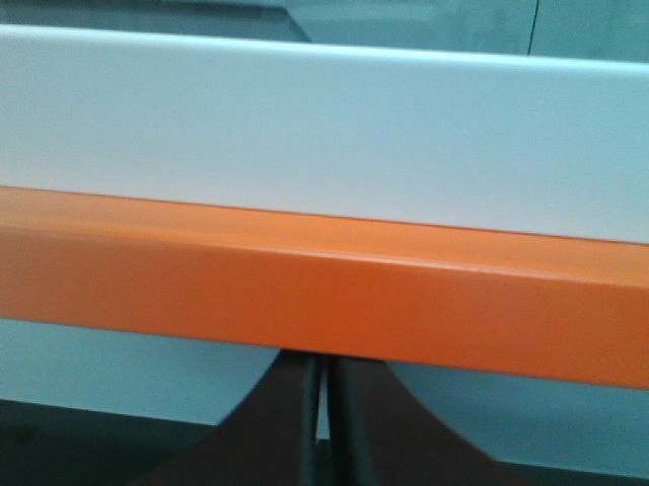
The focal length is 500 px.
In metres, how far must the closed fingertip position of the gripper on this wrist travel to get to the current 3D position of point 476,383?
0.09

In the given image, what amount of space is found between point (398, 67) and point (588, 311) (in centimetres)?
5.5

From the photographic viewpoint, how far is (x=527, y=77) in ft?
0.30

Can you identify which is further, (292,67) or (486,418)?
(486,418)

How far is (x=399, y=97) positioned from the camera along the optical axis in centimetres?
9.5

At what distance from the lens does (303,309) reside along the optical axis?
9.1 centimetres

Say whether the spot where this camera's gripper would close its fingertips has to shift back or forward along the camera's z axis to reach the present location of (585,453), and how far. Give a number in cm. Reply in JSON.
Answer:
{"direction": "forward", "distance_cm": 8.6}

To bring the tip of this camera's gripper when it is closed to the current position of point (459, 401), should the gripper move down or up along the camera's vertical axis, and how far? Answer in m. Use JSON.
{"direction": "down", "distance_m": 0.038}

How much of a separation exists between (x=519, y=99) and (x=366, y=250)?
4.0 cm

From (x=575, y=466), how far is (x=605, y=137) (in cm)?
17.6

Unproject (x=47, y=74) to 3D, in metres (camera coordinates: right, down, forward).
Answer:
(-0.057, -0.031, 0.103)

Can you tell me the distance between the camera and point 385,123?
97 mm

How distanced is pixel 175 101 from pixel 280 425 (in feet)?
0.21

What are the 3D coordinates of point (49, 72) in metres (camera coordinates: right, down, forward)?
(-0.056, -0.032, 0.103)

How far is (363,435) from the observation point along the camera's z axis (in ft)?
0.23

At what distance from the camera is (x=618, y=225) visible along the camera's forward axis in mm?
101

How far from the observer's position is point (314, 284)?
9.0 cm

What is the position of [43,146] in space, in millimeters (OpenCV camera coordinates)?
(-60, -18, 108)

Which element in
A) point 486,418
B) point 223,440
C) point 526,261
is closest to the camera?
point 223,440

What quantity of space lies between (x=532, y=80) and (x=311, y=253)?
5.1 cm

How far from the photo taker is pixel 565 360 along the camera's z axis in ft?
0.29

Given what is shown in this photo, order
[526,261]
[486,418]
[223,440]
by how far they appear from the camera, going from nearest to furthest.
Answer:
[223,440] → [526,261] → [486,418]

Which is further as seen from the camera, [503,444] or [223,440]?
[503,444]

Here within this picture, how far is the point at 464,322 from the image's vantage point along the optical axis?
3.51 inches

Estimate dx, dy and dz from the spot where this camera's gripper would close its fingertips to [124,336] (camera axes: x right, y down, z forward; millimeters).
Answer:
(-75, 11, 68)
